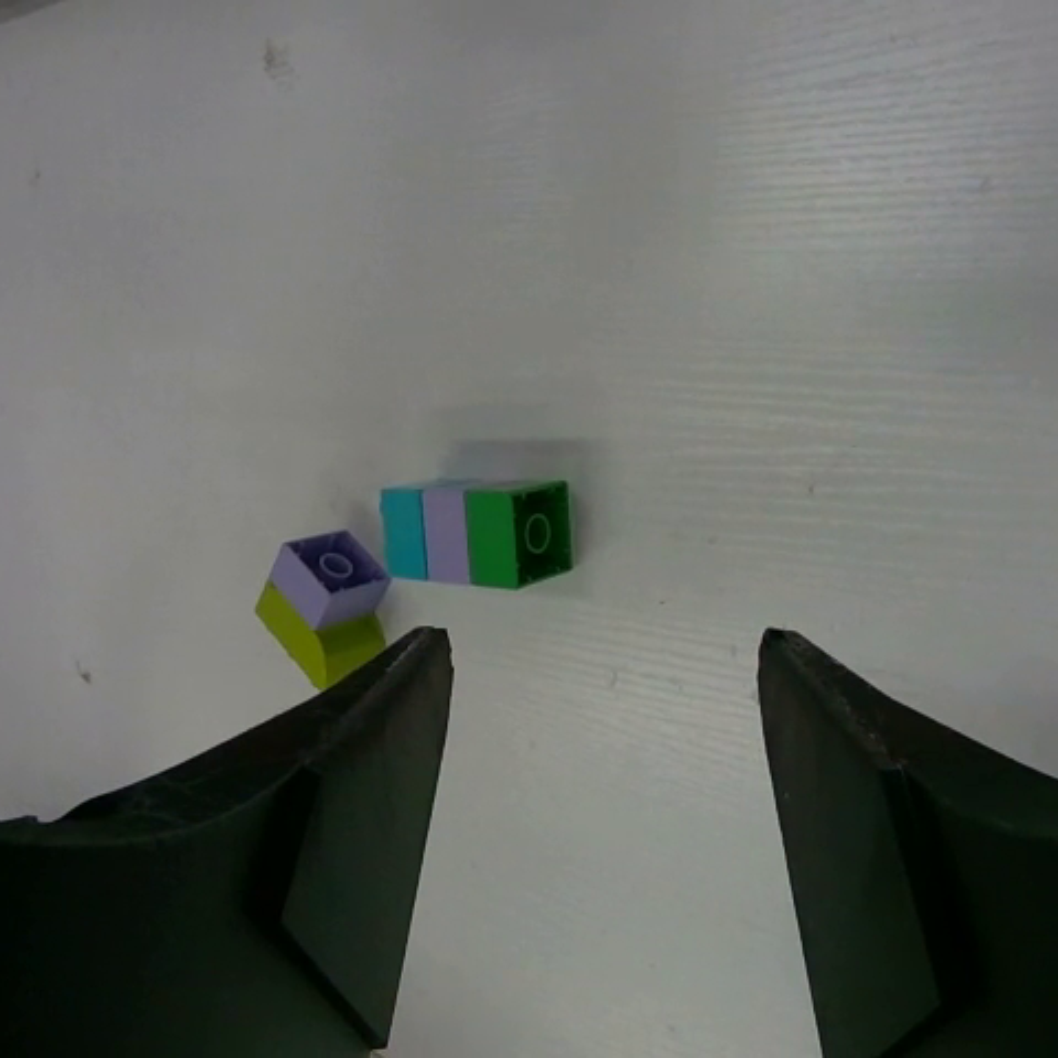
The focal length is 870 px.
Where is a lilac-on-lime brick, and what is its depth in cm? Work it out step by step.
Pixel: (327, 574)
Endpoints: (298, 541), (360, 615)
Size in pixels = √((360 − 298)² + (615 − 541)²) = 97 px
Real size ≈ 3.8 cm
Distance = focal length × real size ÷ size in pixels = 870 × 3.8 ÷ 97 = 34.1 cm
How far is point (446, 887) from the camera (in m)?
0.360
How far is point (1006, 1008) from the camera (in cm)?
6.0
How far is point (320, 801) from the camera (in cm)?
8.5
